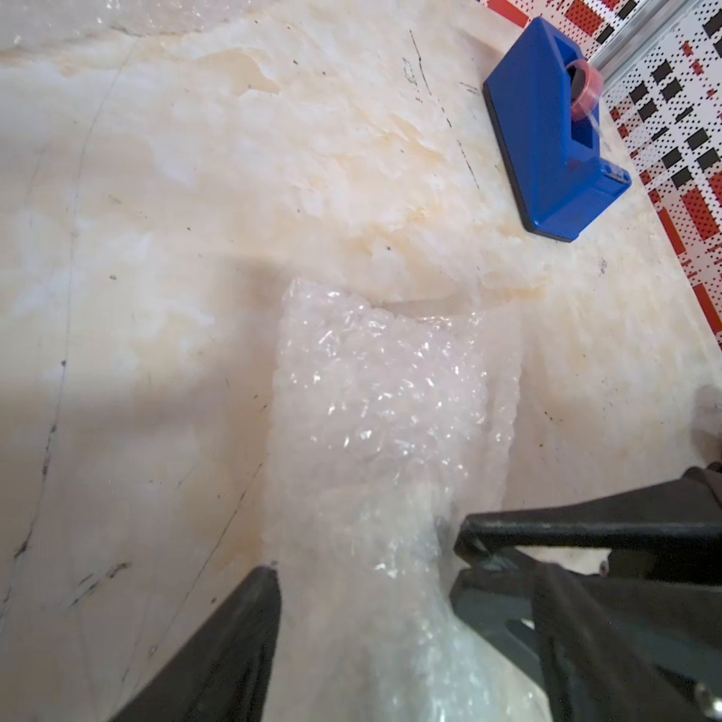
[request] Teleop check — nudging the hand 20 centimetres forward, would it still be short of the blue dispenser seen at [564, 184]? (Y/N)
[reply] Y
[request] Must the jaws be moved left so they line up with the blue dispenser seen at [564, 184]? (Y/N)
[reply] N
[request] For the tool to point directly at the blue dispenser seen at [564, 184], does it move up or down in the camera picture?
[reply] up
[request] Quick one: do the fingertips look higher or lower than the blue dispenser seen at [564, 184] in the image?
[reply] lower
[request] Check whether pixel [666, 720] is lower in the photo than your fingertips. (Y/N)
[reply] Y
